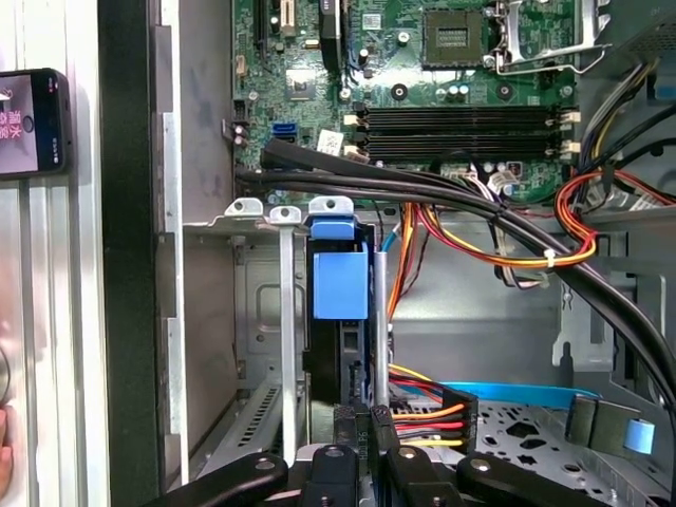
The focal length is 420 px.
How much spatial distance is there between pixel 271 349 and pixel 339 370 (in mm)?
163

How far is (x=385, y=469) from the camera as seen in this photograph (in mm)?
112

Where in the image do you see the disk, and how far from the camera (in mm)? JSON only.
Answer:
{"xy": [340, 318], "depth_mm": 165}

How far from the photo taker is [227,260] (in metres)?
0.30

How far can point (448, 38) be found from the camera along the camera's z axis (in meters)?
0.30

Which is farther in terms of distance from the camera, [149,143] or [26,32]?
[26,32]

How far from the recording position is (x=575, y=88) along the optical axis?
298mm

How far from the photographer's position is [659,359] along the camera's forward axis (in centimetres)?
18.9

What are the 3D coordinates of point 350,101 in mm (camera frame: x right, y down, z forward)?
(9, -113, 301)

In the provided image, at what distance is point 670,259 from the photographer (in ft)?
0.69

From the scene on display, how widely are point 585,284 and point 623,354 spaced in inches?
4.99

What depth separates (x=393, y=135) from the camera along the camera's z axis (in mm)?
298

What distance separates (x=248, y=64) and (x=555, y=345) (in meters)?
0.28

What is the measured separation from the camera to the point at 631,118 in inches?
11.86

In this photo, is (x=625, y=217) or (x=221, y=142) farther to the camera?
(x=221, y=142)

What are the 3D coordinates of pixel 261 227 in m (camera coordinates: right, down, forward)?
(-0.036, -0.015, 0.198)

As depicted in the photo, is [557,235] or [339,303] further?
[557,235]

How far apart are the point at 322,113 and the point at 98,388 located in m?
0.28
